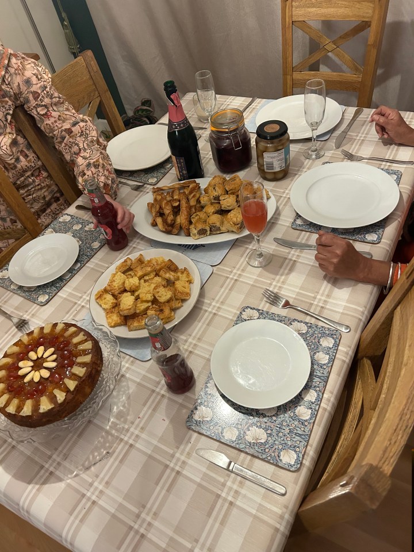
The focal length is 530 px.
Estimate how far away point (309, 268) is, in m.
1.179
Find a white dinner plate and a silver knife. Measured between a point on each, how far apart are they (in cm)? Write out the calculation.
White dinner plate: pixel (181, 236), depth ≈ 130.3 cm
Silver knife: pixel (307, 245), depth ≈ 121.4 cm
Difference across the image ≈ 29.3 cm
Depth difference = 130.3 - 121.4 = 8.9 cm
Total distance = √(difference across the image² + depth difference²) = √(29.3² + 8.9²) = 30.6 cm
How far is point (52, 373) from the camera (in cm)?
100.8
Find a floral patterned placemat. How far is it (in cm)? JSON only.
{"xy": [276, 421], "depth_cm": 96.9}
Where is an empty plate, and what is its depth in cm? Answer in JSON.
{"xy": [260, 363], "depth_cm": 102.8}
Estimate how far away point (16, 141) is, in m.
1.564
